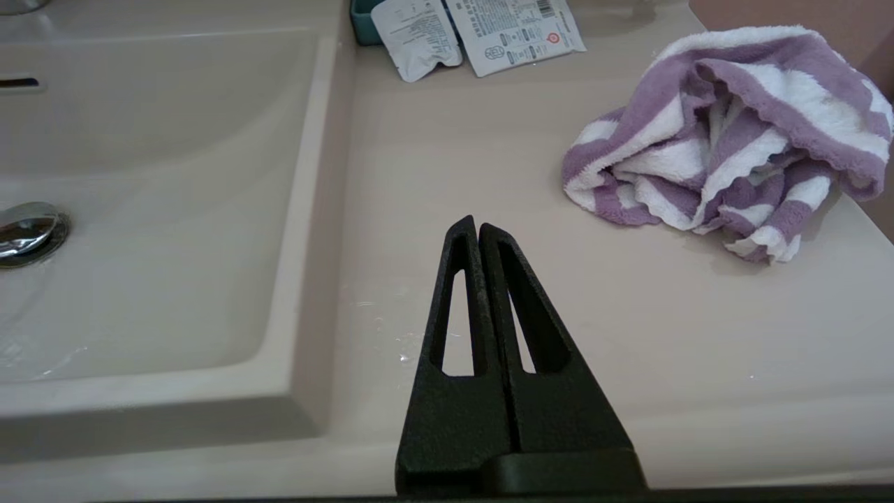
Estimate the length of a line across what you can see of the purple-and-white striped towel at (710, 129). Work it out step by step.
Actual size ≈ 13.2 cm
Edges: (649, 67), (804, 224)
Apparent size = sqrt((804 - 649)^2 + (224 - 67)^2) = 221 px
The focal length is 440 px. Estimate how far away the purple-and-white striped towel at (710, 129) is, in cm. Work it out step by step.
Depth = focal length * actual size / apparent size = 440 * 13.2 / 221 = 26.3 cm
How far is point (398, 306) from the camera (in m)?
0.272
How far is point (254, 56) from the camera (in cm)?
36.9
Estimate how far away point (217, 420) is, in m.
0.202
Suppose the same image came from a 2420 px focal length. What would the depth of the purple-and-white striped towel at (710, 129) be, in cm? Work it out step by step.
Depth = focal length * actual size / apparent size = 2420 * 13.2 / 221 = 144.5 cm
